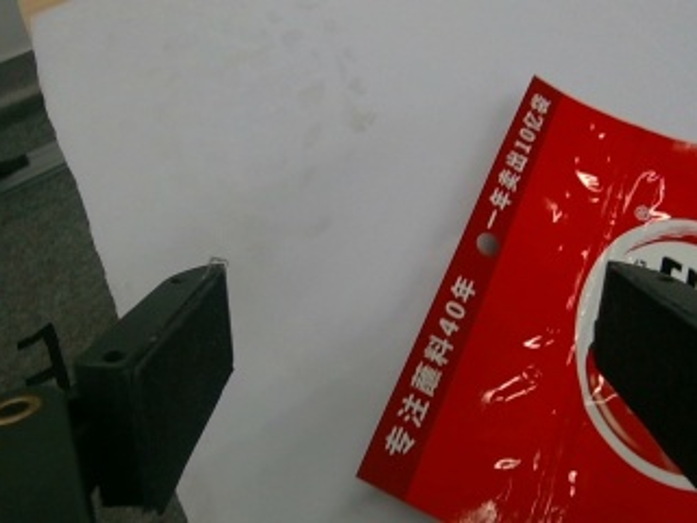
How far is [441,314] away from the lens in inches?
5.52

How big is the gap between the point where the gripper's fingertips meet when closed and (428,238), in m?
0.066

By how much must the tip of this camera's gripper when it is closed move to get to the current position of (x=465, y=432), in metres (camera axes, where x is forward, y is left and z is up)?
(0.016, -0.019, -0.040)

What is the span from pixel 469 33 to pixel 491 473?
19.6 centimetres

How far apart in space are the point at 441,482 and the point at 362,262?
0.079 m

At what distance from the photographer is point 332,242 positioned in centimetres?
18.0

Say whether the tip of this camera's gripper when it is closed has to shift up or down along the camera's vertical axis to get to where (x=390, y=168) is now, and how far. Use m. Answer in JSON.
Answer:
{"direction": "up", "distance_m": 0.045}

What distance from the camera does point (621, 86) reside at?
200 millimetres

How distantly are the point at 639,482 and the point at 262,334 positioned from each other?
12.2cm

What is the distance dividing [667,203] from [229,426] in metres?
0.168

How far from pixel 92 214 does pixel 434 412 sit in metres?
0.160

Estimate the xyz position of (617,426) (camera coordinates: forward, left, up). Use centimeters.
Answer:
(13.3, -7.7, -4.7)

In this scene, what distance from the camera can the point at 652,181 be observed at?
6.59 inches

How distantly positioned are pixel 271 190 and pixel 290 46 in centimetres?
8.9

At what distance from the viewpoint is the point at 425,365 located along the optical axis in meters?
0.134

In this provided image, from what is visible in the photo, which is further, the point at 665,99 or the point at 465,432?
the point at 665,99

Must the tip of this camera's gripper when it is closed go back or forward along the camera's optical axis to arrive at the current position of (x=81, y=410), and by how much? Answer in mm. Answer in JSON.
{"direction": "back", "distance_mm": 47}

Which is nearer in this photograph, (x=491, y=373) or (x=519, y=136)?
(x=491, y=373)

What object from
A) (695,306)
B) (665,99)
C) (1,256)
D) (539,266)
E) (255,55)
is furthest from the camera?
(1,256)

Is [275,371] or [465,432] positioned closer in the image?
[465,432]

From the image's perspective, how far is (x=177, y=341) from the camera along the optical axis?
7.6 centimetres

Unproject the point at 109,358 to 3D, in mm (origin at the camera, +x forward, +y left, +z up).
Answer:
(68, 34, -14)

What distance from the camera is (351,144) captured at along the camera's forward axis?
0.202m

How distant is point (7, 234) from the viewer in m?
1.019

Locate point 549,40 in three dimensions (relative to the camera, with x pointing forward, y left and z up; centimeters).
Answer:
(21.8, -9.5, 10.4)

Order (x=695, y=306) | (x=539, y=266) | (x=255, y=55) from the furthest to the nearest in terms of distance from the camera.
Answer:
(x=255, y=55) > (x=539, y=266) > (x=695, y=306)

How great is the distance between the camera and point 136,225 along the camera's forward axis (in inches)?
7.65
